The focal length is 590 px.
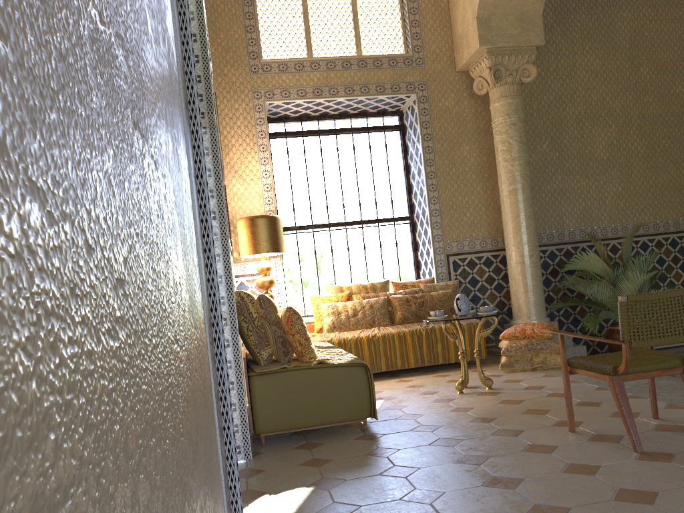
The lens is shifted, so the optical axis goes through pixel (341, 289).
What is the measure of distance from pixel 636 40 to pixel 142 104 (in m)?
13.4

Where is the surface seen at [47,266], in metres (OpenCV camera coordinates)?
(-0.19, -0.02, 0.38)

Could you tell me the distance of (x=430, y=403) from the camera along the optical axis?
714cm

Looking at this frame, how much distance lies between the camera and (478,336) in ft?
25.1

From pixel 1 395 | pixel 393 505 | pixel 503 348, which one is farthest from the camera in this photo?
pixel 503 348

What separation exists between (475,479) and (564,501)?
28.4 inches

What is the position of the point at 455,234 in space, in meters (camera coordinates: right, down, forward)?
(2.14, -1.03, 11.09)

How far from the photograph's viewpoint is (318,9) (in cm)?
1103

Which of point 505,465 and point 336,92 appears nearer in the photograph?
point 505,465

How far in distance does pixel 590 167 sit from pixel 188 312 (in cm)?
1176

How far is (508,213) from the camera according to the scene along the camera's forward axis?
34.3 feet

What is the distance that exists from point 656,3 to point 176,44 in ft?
43.2

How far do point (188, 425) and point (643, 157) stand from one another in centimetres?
1273

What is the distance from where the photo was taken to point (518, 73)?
34.0 ft

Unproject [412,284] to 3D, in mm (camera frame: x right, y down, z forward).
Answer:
(1280, -85, 10744)

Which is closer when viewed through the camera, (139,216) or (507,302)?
(139,216)

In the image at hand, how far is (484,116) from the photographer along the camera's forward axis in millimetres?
11221

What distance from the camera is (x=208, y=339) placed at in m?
1.77

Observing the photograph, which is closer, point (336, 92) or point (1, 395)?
point (1, 395)

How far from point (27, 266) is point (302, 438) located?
5.96 metres

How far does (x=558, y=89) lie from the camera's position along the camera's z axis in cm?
1149

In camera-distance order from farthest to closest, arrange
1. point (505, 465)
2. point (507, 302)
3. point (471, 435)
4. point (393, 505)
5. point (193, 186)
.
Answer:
point (507, 302) > point (471, 435) > point (505, 465) > point (393, 505) > point (193, 186)

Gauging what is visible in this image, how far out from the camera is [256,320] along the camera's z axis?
6142 mm
